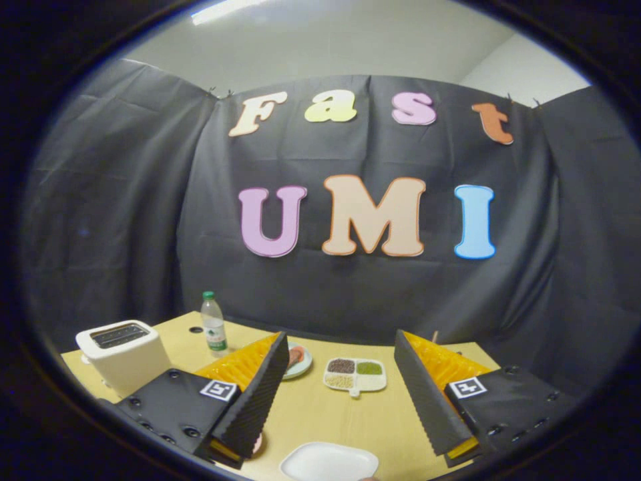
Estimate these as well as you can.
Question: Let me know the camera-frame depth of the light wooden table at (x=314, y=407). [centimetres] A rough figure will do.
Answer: 35 centimetres

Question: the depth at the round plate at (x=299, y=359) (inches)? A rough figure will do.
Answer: 22 inches

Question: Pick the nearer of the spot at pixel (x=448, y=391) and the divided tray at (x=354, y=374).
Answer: the spot at pixel (x=448, y=391)

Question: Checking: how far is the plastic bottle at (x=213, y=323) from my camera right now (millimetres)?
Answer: 516 millimetres

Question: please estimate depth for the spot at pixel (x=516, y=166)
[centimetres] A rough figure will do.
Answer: 64 centimetres

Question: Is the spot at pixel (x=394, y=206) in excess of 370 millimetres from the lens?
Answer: yes

